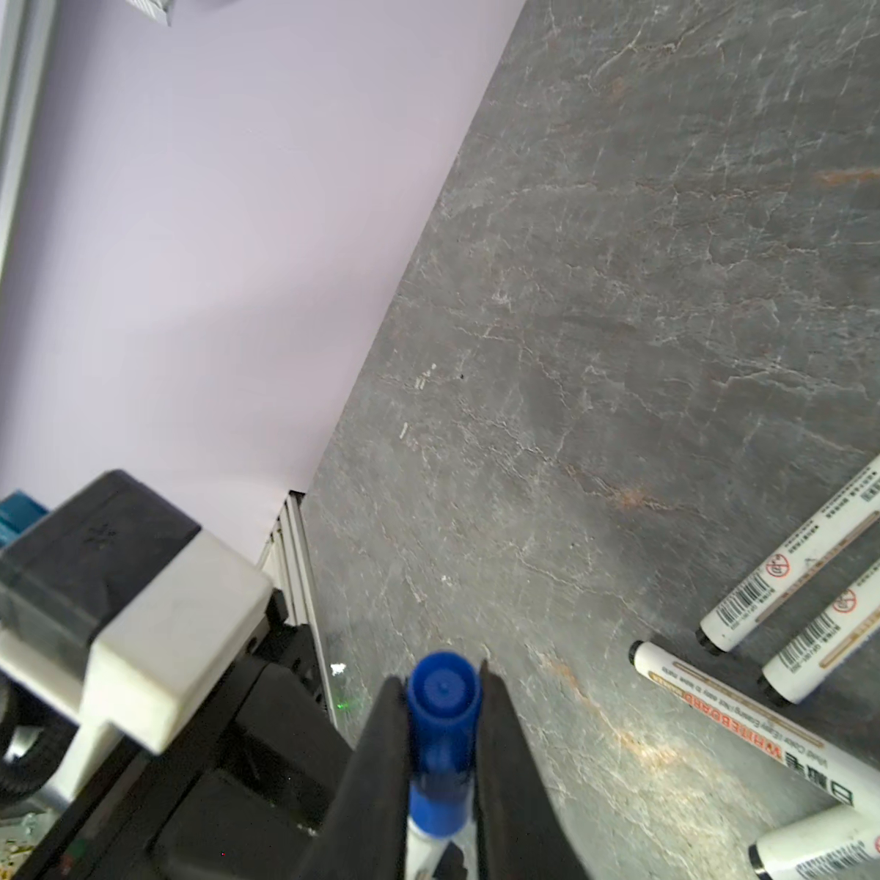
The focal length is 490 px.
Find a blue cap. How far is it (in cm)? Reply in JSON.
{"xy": [442, 691], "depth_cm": 8.5}
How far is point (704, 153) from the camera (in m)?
0.284
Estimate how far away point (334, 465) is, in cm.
63.2
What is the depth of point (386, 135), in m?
0.549
